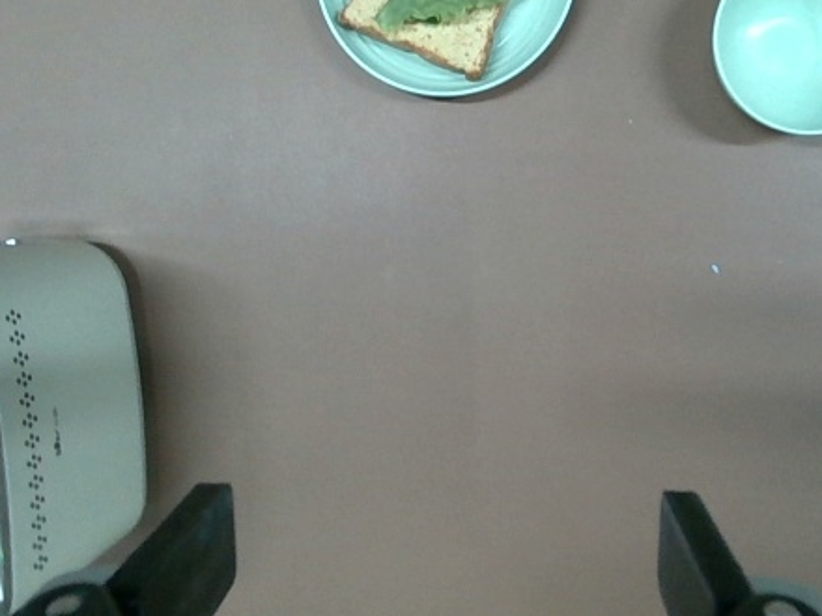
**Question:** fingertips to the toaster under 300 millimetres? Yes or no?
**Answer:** no

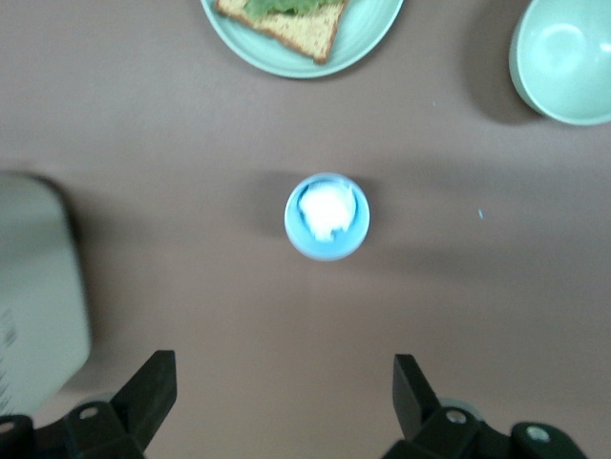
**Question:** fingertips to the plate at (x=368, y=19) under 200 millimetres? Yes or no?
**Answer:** no

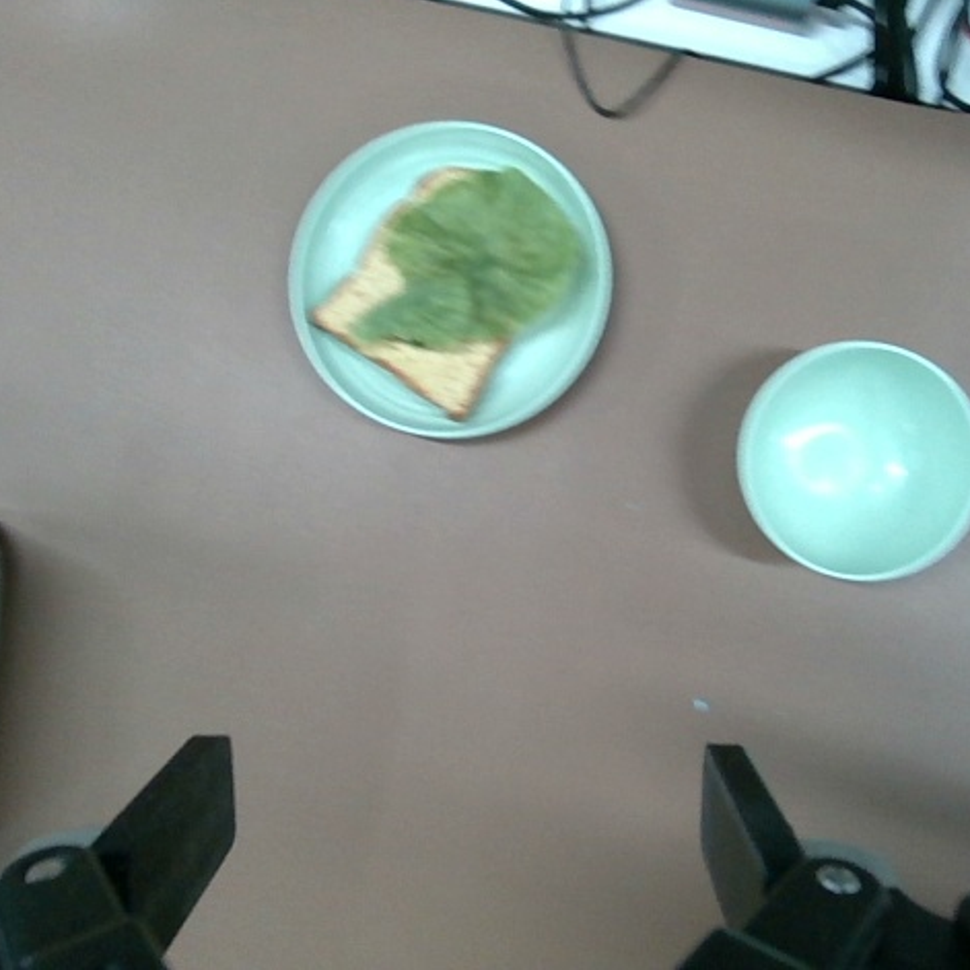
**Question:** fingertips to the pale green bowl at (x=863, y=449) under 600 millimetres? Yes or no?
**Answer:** yes

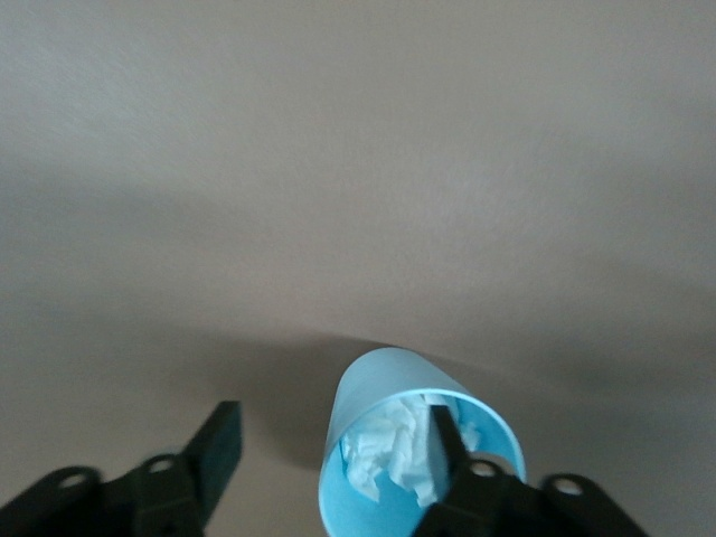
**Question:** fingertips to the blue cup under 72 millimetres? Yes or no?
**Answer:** yes

